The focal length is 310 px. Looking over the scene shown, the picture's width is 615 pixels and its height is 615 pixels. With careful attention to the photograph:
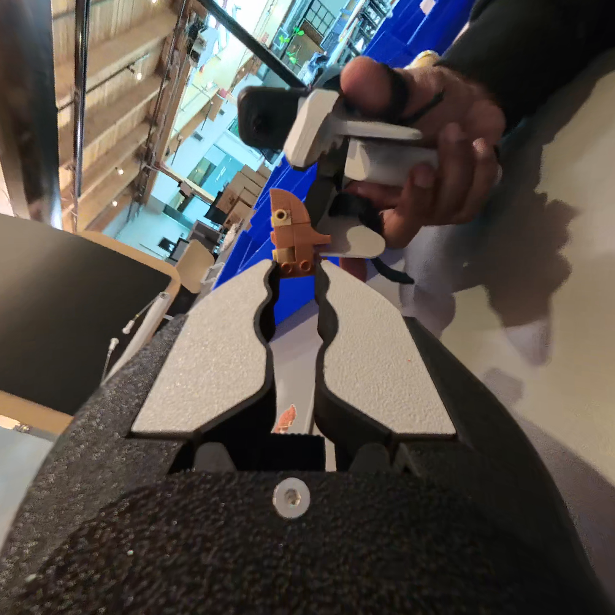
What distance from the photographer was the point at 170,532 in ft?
0.15

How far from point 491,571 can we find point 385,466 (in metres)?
0.02

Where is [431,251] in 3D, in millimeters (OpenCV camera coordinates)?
(103, -48, 259)

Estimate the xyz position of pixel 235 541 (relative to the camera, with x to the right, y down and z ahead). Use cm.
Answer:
(-1.1, 3.4, 4.6)

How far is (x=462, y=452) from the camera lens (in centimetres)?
6.2

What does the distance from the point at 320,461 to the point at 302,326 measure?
0.582 ft

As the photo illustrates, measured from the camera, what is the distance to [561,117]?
0.21 meters

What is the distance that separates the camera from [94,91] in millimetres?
4227

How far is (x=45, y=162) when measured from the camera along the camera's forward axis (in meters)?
2.75

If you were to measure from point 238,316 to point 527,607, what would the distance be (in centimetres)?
7.9

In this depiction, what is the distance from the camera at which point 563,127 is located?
0.21 m

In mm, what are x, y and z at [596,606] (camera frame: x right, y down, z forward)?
(40, 41, 46)

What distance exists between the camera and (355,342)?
86 millimetres

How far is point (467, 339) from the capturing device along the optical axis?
0.19 meters

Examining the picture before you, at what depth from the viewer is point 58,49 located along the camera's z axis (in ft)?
10.32

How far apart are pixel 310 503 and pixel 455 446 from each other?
0.104 feet

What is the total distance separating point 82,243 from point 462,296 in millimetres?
674

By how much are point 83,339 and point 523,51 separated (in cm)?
66.8
